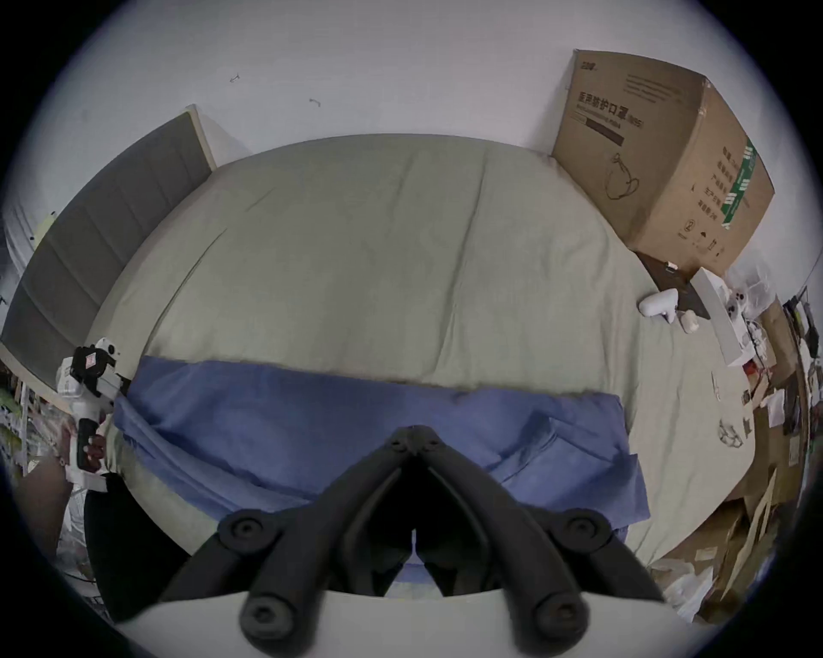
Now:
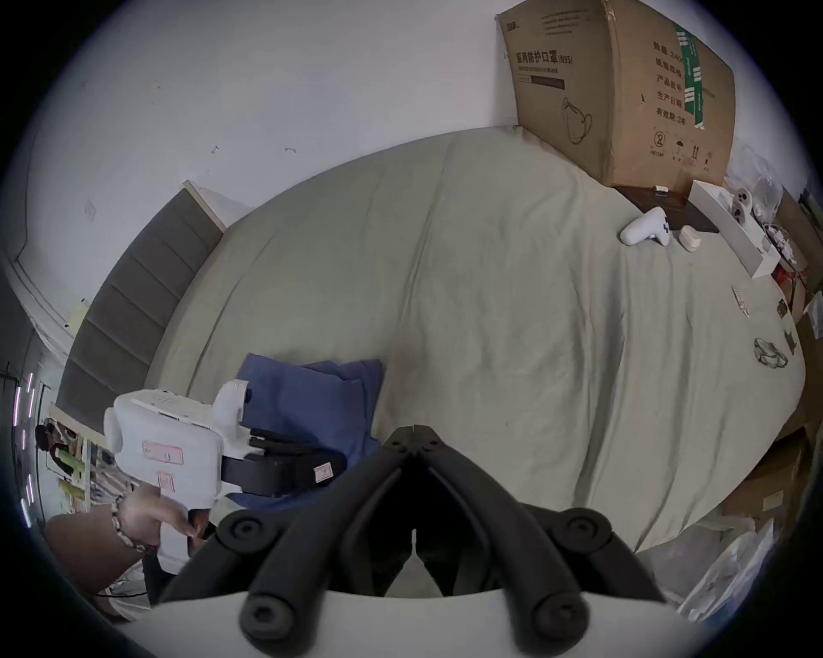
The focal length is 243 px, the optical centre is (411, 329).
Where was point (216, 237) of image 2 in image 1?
[203, 175]
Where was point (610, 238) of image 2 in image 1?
[632, 305]
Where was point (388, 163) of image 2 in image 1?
[419, 150]
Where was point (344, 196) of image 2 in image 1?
[367, 170]
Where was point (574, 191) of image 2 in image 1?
[606, 246]
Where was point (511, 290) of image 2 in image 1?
[553, 336]
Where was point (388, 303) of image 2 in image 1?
[423, 315]
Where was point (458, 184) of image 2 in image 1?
[499, 200]
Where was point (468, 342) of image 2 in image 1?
[512, 383]
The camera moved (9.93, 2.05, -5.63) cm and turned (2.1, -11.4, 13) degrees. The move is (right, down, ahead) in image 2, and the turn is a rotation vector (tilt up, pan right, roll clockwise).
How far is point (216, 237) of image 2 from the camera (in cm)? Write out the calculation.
Same point in image 1: (203, 175)
Lens distortion: too large to triangulate
Estimated depth ≈ 95.7 cm
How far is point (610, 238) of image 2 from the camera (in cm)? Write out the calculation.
Same point in image 1: (632, 305)
Lens distortion: too large to triangulate
Estimated depth ≈ 28.4 cm
